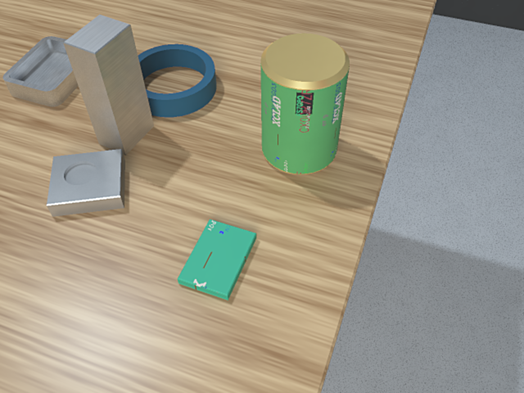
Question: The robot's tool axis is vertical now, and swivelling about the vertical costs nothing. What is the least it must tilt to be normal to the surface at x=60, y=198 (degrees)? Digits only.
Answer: 1

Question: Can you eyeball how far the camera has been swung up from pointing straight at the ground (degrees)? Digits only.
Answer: 39

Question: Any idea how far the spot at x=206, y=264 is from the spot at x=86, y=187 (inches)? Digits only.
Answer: 5.3

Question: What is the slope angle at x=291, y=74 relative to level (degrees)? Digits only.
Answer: 0

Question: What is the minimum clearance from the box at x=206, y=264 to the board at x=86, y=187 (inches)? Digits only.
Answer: 3.2

